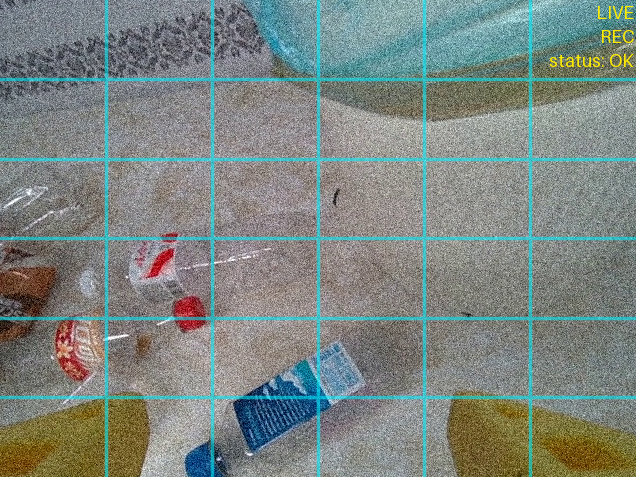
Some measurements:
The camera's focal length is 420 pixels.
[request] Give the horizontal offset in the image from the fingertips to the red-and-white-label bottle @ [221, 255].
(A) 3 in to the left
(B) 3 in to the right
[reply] (A)
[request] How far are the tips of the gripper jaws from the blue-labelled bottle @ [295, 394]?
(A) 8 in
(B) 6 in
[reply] (A)
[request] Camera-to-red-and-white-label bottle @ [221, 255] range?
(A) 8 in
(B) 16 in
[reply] (B)
